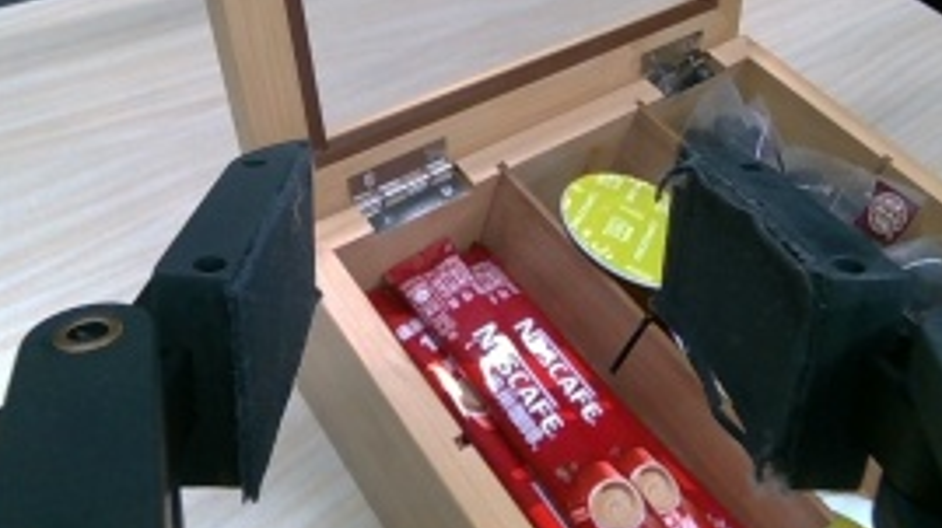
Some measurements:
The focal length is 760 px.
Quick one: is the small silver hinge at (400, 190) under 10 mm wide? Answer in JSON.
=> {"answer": false}
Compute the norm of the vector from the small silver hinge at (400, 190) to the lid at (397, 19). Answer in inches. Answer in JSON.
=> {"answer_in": 2.2}
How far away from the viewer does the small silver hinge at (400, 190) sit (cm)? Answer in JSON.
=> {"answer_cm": 24.7}
